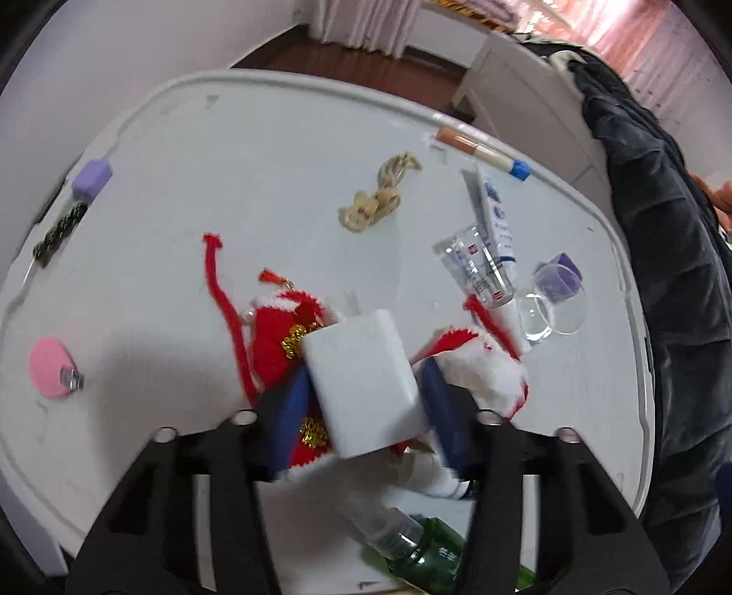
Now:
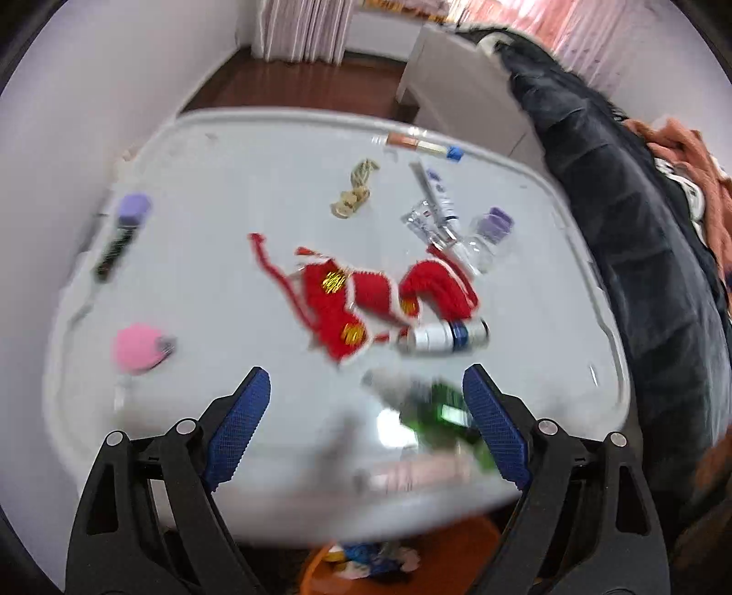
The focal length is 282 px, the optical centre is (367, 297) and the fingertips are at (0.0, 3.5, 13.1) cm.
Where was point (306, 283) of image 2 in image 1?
[258, 335]
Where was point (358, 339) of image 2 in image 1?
[321, 443]
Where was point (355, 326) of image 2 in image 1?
[319, 423]
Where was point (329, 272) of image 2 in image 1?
[296, 324]
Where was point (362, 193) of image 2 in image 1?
[388, 199]
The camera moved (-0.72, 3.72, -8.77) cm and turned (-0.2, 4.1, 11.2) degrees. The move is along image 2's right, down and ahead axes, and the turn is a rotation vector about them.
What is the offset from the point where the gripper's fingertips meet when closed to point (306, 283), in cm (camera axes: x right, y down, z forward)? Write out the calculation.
In image 1: (258, 335)
Lens distortion: small
Corrected for the turn = (258, 335) rotated by (0.2, -4.1, -11.2) degrees = (244, 358)
Parallax in y = 358 - 283 = 75 px
Pixels from centre = 358 - 297 = 61 px
Depth = (focal length · move down - pixels from centre · move ahead) / parallax = (282 · 3.72 - 61 · (-8.77)) / 75 = (1049.04 - (-534.97)) / 75 = 1584.01 / 75 = 21.1 cm
Right of the camera = (x - centre x) · depth / focal length = (306 - 367) · 21.1 / 282 = -4.6 cm
Down from the camera = (y - centre y) · depth / focal length = (283 - 297) · 21.1 / 282 = -1.0 cm
From the fingertips = (right, down, depth) - fingertips = (-4.6, -1.0, 21.1) - (0.0, 3.5, 13.1) = (-4.6, -4.5, 8.0) cm
Between the fingers? no
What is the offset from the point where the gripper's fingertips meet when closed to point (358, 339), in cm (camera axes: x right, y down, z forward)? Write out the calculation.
In image 1: (321, 443)
Lens distortion: too large to triangulate
Depth ≈ 19.5 cm
Right of the camera = (x - centre x) · depth / focal length = (358 - 367) · 19.5 / 282 = -0.6 cm
Down from the camera = (y - centre y) · depth / focal length = (339 - 297) · 19.5 / 282 = 2.9 cm
From the fingertips = (right, down, depth) - fingertips = (-0.6, 2.9, 19.5) - (0.0, 3.5, 13.1) = (-0.6, -0.6, 6.4) cm
Between the fingers? no
